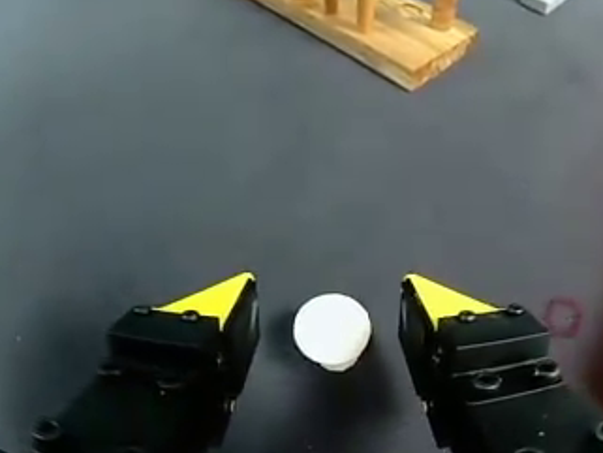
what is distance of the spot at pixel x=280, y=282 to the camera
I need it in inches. Roughly 5.8 inches.
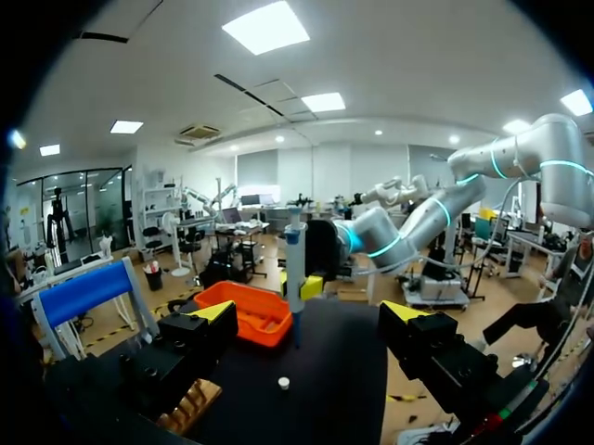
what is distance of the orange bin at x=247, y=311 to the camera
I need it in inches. Roughly 23.9 inches.
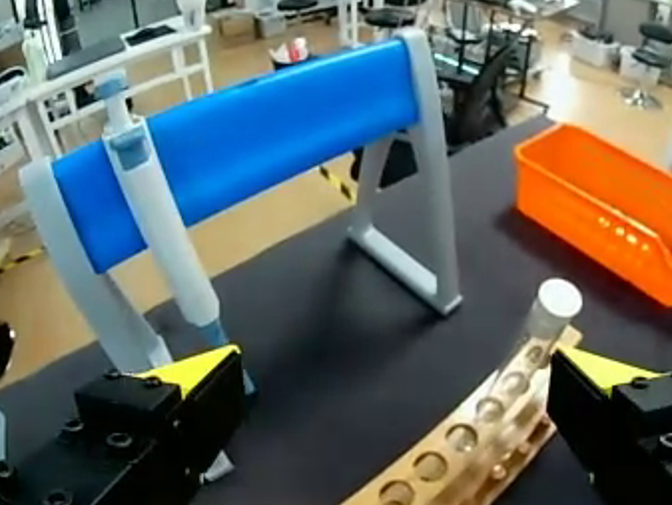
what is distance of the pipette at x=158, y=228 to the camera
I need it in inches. Roughly 8.2 inches.
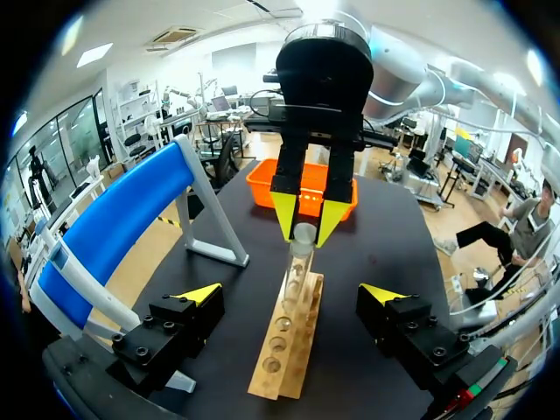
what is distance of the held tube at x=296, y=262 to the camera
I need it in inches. Roughly 6.2 inches.
